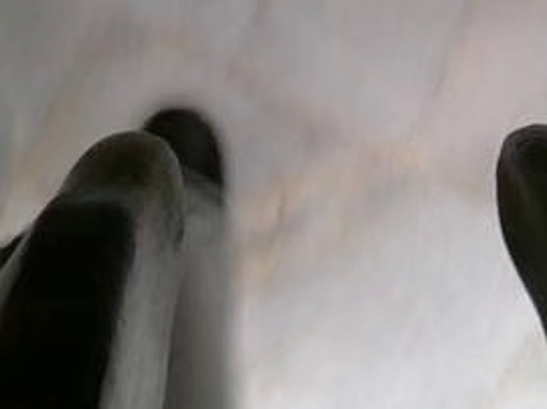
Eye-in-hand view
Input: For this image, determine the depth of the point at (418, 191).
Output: 65.3 cm
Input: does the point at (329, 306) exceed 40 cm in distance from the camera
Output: yes
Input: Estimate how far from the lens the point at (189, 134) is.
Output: 63.8 cm
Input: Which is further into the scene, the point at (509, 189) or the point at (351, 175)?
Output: the point at (351, 175)
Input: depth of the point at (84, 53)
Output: 63.3 cm
